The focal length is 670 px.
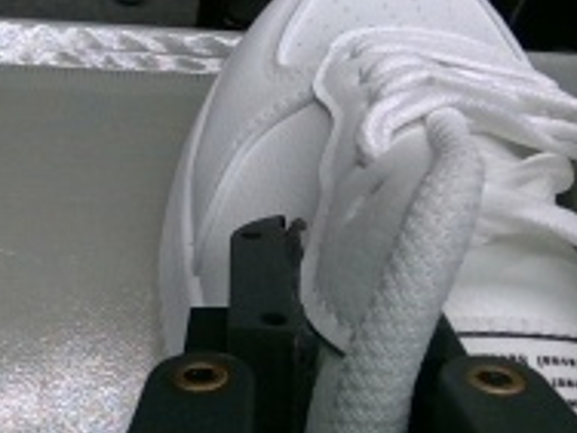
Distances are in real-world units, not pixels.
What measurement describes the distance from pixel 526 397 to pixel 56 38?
0.682ft

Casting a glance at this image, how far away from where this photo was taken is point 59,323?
167mm

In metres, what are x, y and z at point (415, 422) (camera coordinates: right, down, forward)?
(0.015, 0.024, 0.079)

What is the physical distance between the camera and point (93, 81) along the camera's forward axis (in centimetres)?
22.4

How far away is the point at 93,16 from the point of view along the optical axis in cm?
146.1

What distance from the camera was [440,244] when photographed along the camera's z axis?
83 millimetres

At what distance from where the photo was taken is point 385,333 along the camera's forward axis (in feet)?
0.26

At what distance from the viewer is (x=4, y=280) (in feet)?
0.56

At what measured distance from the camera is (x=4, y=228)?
0.18 m

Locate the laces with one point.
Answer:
[471,118]

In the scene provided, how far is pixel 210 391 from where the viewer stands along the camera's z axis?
69mm

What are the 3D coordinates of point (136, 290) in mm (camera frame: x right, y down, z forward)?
(-41, 20, 178)

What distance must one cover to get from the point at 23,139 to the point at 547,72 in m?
0.22
